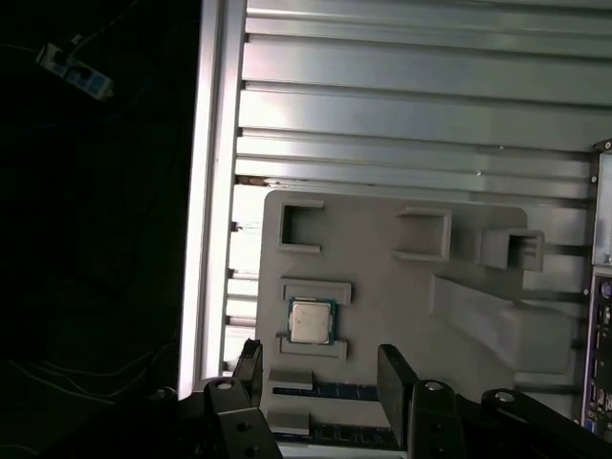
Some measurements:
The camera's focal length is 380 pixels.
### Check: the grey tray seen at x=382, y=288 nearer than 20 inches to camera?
yes

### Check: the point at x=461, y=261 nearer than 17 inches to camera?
yes

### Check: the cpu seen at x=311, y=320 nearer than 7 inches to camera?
no

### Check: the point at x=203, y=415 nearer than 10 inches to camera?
yes

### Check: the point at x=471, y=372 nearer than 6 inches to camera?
no

